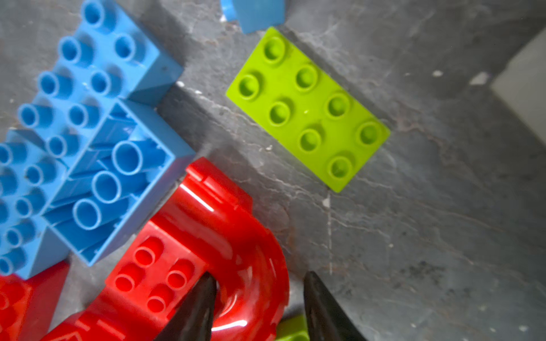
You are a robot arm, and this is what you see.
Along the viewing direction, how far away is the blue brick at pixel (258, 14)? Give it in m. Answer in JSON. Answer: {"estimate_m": 0.076}
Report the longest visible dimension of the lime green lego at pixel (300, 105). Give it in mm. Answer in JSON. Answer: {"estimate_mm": 63}
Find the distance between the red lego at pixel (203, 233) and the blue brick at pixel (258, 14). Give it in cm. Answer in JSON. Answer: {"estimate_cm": 8.8}
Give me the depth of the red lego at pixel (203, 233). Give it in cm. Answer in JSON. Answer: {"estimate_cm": 8.4}
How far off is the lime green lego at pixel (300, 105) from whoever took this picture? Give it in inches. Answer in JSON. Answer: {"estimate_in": 3.1}
